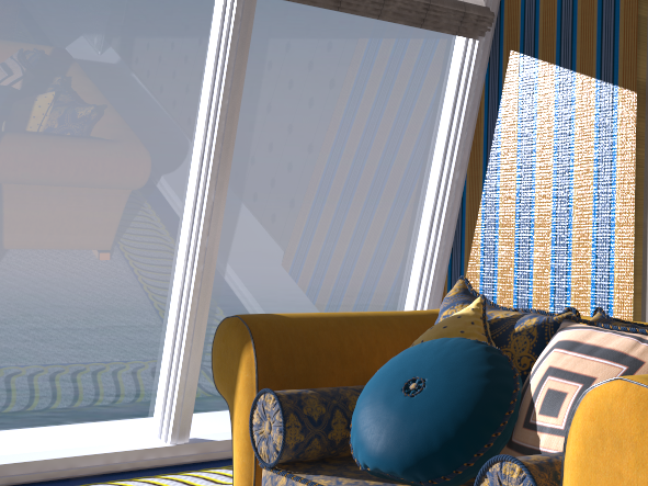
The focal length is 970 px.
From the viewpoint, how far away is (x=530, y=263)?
4.82 metres

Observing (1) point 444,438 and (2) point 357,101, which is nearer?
(1) point 444,438

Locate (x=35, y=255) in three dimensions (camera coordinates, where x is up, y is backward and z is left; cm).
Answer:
(-30, -2589, 747)

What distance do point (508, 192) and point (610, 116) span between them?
2.42 feet

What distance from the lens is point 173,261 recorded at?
2760cm

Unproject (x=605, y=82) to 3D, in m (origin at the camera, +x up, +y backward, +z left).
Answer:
(0.75, -4.43, -1.31)

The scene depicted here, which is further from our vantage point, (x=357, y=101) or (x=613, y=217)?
(x=357, y=101)

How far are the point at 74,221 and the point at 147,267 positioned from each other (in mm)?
2352

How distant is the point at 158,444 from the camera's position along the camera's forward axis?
4.66 meters

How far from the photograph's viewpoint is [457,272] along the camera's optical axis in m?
5.27

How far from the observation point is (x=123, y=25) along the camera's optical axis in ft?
88.5

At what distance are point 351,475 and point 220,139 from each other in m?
2.14

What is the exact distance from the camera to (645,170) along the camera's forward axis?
4275mm

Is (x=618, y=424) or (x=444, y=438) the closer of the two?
(x=618, y=424)

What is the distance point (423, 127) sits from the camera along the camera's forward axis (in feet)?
99.0

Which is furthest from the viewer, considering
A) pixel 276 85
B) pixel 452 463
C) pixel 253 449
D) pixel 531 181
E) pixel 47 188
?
pixel 276 85

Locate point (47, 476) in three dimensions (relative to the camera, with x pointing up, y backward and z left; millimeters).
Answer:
(-1001, -4296, 1181)

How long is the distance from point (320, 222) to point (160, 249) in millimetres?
4908

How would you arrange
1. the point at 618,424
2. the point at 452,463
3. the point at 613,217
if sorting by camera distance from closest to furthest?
the point at 618,424 → the point at 452,463 → the point at 613,217

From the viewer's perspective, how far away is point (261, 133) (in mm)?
28560

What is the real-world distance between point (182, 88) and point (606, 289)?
2419 centimetres

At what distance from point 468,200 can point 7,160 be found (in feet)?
72.5

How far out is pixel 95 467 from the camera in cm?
441
